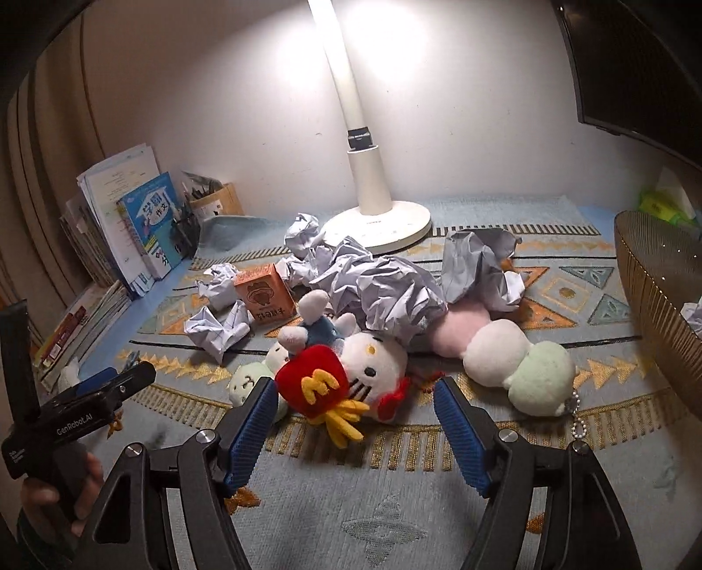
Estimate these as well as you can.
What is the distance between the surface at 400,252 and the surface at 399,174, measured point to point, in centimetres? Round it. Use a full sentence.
The vector from the surface at 400,252 to the surface at 399,174 has a length of 17 cm.
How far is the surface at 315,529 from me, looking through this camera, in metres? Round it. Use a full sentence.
The camera is separated from the surface at 315,529 by 0.11 m.
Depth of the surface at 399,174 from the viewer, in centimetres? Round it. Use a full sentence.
From the lens, the surface at 399,174 is about 39 cm away.
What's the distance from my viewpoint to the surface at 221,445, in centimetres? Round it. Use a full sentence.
From the lens, the surface at 221,445 is about 7 cm away.
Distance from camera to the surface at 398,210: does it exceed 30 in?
No
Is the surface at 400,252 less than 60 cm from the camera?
Yes
